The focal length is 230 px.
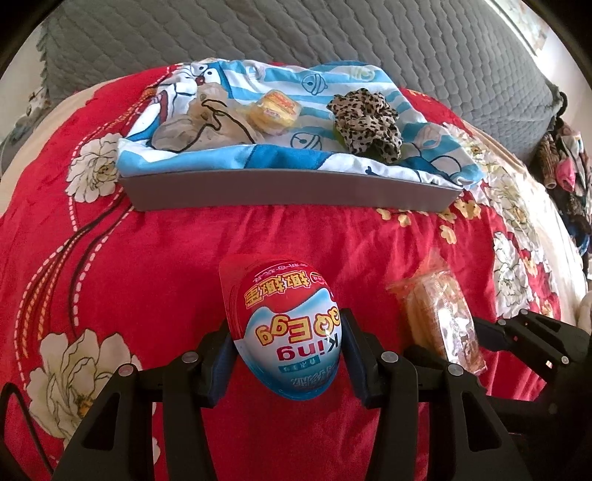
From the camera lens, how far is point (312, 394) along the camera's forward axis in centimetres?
8.9

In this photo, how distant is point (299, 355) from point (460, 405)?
0.063 meters

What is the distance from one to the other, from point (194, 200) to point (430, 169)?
22.3 cm

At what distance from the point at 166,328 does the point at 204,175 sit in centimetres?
10.0

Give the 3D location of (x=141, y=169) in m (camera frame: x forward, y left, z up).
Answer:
(0.116, 0.096, 0.054)

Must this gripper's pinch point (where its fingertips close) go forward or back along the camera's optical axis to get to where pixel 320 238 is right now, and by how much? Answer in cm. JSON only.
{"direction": "forward", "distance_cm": 3.2}

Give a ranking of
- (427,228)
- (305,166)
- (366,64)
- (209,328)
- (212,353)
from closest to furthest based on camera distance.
(212,353)
(209,328)
(305,166)
(427,228)
(366,64)

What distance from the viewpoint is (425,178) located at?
6.43 inches

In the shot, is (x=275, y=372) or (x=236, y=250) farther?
(x=236, y=250)

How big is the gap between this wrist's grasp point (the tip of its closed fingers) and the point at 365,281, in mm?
55

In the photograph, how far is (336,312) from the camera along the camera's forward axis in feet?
0.310

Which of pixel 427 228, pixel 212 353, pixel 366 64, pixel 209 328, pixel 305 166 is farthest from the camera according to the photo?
pixel 366 64

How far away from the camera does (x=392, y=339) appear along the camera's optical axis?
129mm

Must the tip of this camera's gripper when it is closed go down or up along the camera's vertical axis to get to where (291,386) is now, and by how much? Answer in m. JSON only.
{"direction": "down", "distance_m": 0.021}

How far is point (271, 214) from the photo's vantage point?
0.168 meters

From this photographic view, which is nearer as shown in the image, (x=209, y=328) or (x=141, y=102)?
(x=209, y=328)

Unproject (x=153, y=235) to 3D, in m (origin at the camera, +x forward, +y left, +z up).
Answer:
(0.145, 0.102, 0.013)

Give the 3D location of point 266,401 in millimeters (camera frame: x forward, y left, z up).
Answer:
(108, 15, -83)

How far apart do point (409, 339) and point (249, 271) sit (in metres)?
0.113

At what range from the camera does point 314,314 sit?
86 millimetres

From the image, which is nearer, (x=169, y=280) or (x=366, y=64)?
(x=169, y=280)

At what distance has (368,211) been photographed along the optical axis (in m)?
0.182

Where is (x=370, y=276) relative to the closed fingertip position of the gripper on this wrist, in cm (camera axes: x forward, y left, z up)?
(2.0, -5.4, 1.9)

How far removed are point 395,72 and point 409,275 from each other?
0.591 meters

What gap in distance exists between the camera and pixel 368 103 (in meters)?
0.186

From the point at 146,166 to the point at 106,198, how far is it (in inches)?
3.39

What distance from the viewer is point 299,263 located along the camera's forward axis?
0.101 meters
